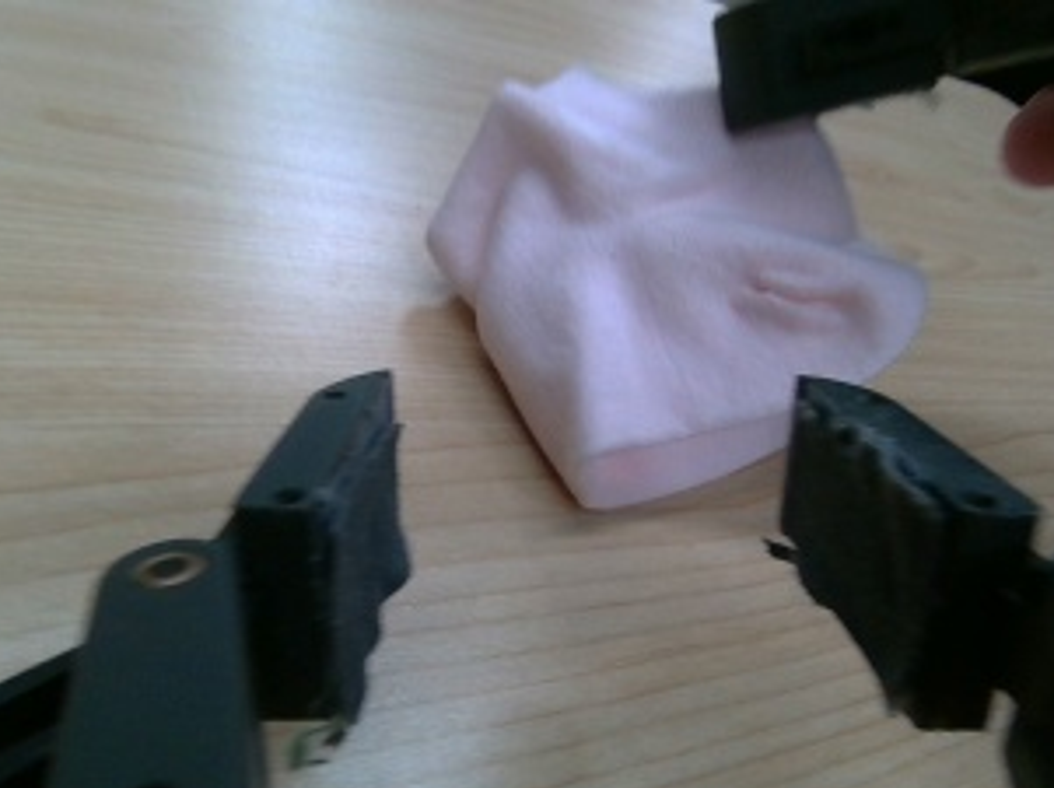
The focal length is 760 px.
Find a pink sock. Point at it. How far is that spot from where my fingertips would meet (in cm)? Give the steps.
Where the fingertips would meet: at (586, 434), depth: about 11.2 cm
Pink sock: at (660, 264), depth: about 16.2 cm
Ahead = object depth - fingertip depth = 16.2 - 11.2 = 5.0 cm
Right of the fingertips: about 2.0 cm
Down from the fingertips: about -3.5 cm
Total distance = sqrt(ahead^2 + right^2 + down^2) = sqrt(5.0^2 + 2.0^2 + (-3.5)^2) = 6.4 cm
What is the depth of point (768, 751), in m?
0.132
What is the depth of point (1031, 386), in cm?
26.7
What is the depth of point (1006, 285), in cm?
32.7
